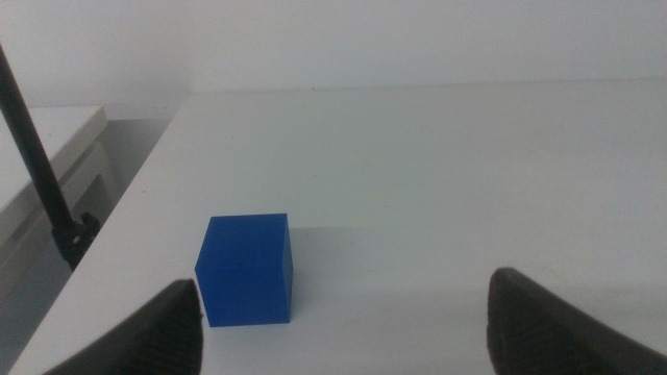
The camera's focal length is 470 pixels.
From the camera's view, is it false that the blue cube at pixel x=244, y=261 is to the right of the gripper?

yes

To bring the blue cube at pixel x=244, y=261 within the gripper's grasp, should the gripper travel toward the camera image's left side?

yes

